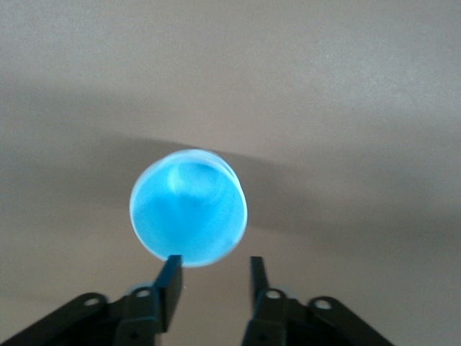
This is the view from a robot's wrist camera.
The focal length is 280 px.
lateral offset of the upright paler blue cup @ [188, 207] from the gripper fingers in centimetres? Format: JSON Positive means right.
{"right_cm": -3.4}
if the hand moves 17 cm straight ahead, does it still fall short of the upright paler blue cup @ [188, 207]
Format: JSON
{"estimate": false}
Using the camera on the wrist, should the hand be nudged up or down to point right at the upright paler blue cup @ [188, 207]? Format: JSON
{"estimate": "up"}
